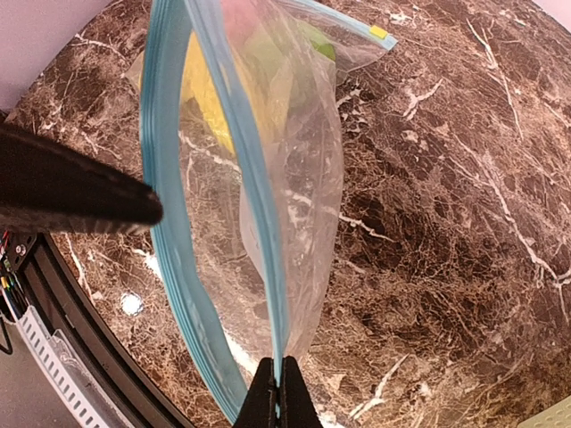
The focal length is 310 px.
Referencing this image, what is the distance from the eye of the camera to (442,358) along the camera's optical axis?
0.700 feet

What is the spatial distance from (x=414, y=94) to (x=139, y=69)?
1.014ft

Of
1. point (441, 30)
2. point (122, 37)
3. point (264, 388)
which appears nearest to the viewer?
point (264, 388)

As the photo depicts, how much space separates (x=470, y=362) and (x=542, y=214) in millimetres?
159

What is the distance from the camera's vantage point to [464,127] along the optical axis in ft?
0.819

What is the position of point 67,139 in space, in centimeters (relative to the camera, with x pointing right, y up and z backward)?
(-26.1, 9.3, -31.0)

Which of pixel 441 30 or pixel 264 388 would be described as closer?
pixel 264 388

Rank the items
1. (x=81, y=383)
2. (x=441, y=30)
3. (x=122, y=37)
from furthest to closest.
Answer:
(x=122, y=37)
(x=441, y=30)
(x=81, y=383)

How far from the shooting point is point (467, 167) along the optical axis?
0.242m

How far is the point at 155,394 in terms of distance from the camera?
0.237 meters

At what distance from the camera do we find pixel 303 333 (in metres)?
0.229

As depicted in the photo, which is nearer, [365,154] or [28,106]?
[365,154]

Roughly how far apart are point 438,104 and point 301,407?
0.951 feet

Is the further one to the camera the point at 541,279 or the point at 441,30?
the point at 441,30

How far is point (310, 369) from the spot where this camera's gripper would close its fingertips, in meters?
0.155

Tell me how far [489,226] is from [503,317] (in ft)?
0.276

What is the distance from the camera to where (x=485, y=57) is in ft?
0.857

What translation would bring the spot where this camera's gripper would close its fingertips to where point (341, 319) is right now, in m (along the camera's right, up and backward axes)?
(0.051, -0.032, -0.139)

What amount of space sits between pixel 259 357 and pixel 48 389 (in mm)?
267

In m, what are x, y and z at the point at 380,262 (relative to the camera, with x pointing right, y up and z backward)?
(0.084, -0.039, -0.238)

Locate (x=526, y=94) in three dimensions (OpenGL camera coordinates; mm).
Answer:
(282, 136, -247)

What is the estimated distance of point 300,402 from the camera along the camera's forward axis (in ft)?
0.218

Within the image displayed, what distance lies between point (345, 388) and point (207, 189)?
0.209m

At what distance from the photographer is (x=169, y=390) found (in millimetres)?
237

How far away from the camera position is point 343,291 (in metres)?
0.237

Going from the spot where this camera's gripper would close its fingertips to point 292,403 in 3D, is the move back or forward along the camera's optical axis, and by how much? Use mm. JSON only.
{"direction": "back", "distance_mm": 28}

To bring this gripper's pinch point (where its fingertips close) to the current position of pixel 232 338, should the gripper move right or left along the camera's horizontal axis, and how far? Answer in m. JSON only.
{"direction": "left", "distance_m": 0.038}
